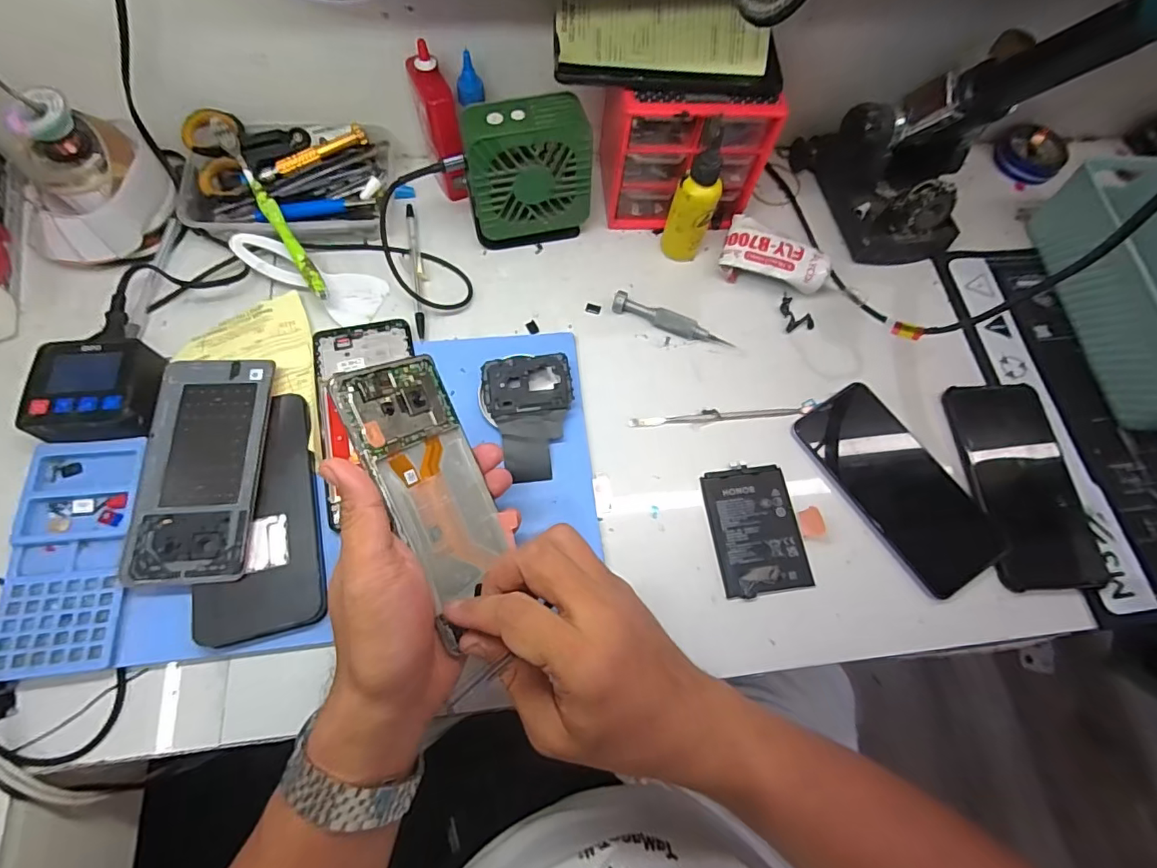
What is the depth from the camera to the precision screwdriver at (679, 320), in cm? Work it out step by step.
Edge pixels: (612, 298), (734, 347)
Real size across the line of sight ~ 11.2 cm
Size in the image = sqrt((734 - 612)**2 + (347 - 298)**2) = 131 px
Focal length ~ 530 px
Distance from the camera = focal length * real size / size in the image = 530 * 11.2 / 131 = 45.3 cm
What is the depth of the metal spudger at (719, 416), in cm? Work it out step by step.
Edge pixels: (629, 421), (807, 410)
Real size across the line of sight ~ 14.4 cm
Size in the image = sqrt((807 - 629)**2 + (421 - 410)**2) = 178 px
Distance from the camera = focal length * real size / size in the image = 530 * 14.4 / 178 = 42.9 cm
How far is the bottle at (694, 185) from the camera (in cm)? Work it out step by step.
Edge pixels: (722, 122), (666, 257)
Real size across the line of sight ~ 12.0 cm
Size in the image = sqrt((722 - 666)**2 + (257 - 122)**2) = 146 px
Distance from the camera = focal length * real size / size in the image = 530 * 12.0 / 146 = 43.6 cm
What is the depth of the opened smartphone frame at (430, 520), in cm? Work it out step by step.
Edge pixels: (336, 374), (459, 650)
Real size across the line of sight ~ 17.5 cm
Size in the image = sqrt((459 - 336)**2 + (650 - 374)**2) = 302 px
Distance from the camera = focal length * real size / size in the image = 530 * 17.5 / 302 = 30.7 cm
